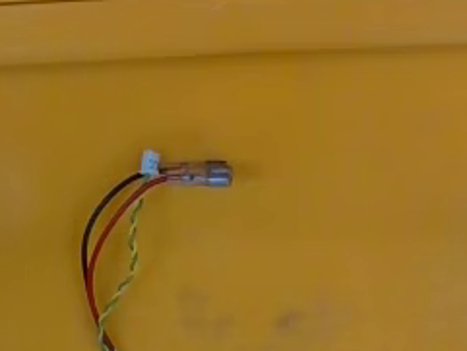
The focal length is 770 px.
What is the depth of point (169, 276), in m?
0.279
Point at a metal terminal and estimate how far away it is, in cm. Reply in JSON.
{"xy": [210, 173], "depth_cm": 26.3}
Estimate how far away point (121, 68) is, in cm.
25.6
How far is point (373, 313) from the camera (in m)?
0.282
